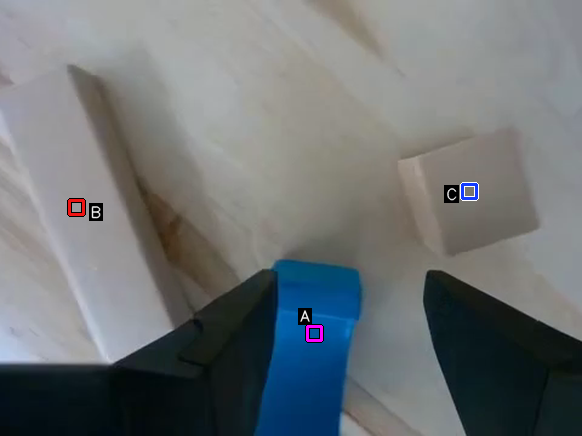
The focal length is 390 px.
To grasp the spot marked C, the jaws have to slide right.
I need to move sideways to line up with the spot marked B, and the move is 0.09m left.
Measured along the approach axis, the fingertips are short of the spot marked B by 0.03m.
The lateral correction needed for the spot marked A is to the left.
